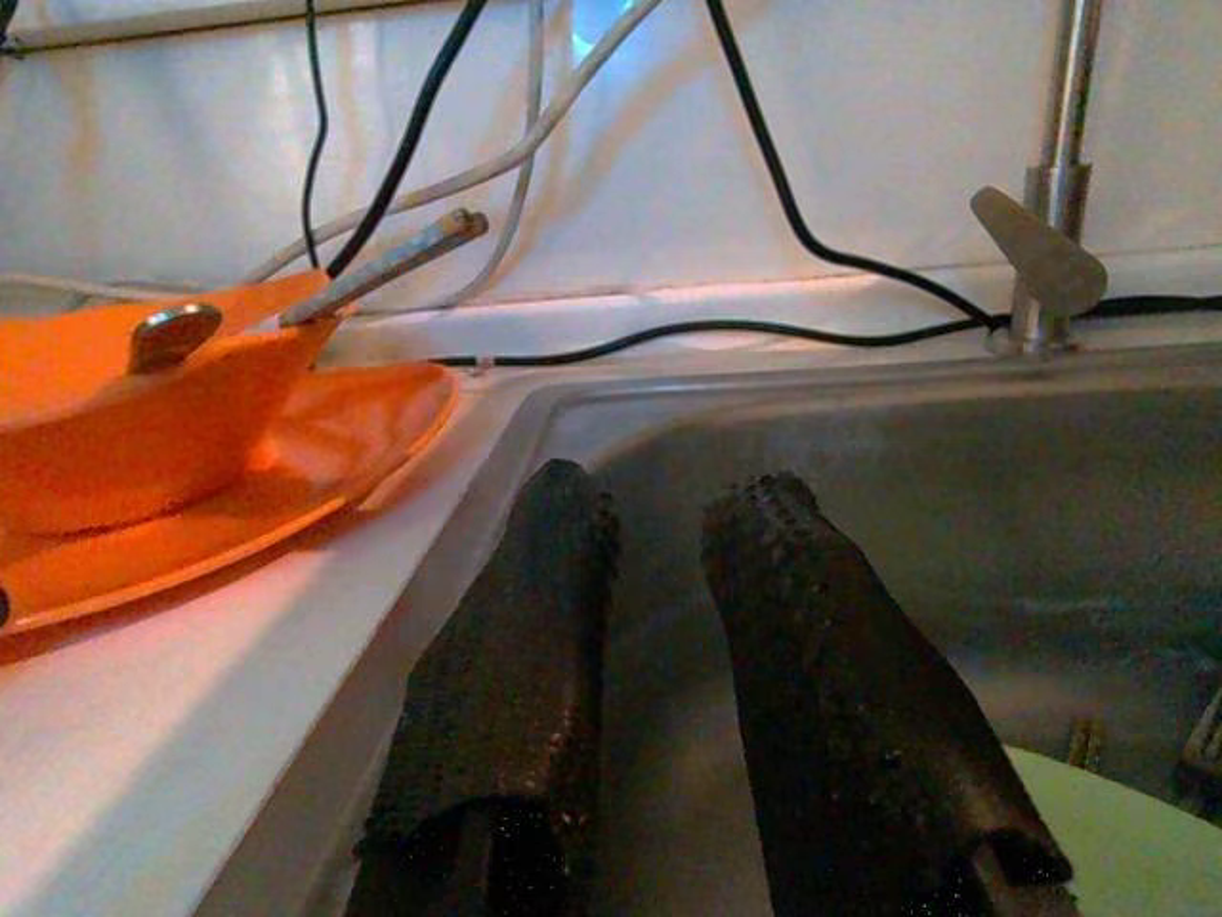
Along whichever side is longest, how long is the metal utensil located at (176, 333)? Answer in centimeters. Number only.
2.6

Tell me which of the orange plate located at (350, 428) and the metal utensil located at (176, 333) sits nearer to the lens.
metal utensil

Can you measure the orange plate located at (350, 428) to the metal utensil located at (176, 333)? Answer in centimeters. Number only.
9.9

